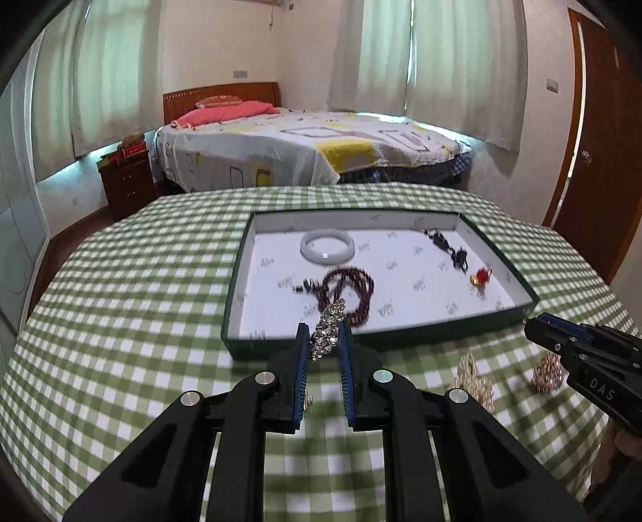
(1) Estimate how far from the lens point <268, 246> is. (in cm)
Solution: About 31.9 cm
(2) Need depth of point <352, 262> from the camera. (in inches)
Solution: About 11.8 in
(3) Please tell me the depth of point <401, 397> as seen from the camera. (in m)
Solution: About 0.063 m
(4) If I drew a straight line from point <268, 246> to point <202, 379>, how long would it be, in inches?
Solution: About 7.6 in
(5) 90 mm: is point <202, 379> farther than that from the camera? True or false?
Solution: True
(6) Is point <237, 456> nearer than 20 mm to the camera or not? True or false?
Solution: False
